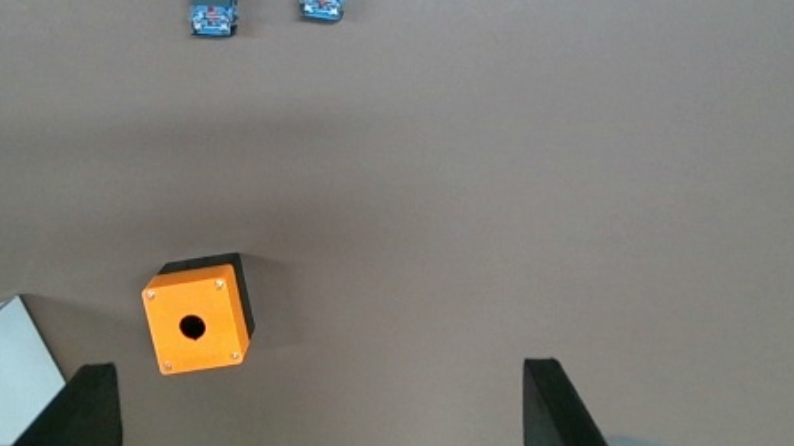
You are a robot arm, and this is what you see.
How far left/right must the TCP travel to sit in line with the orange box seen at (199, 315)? left by 5.0 inches
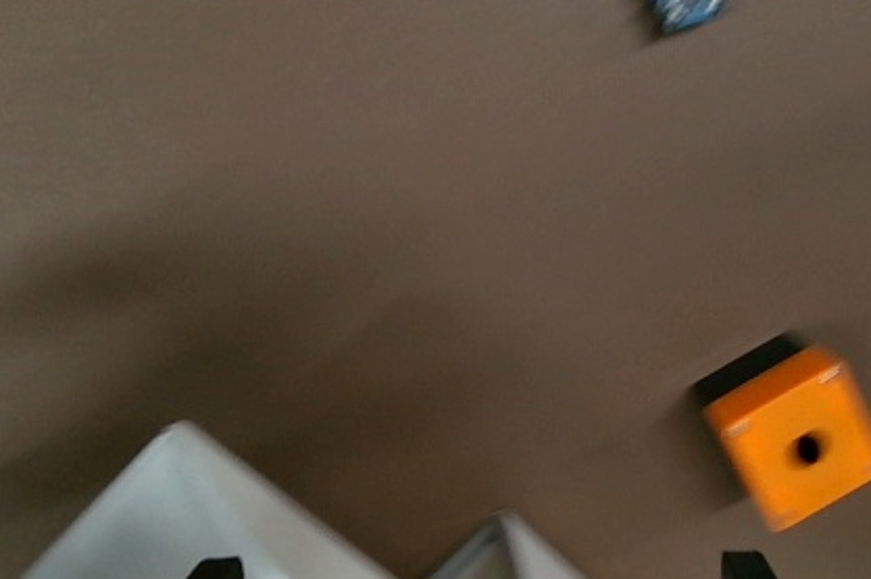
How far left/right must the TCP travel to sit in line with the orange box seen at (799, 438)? right by 6.4 inches
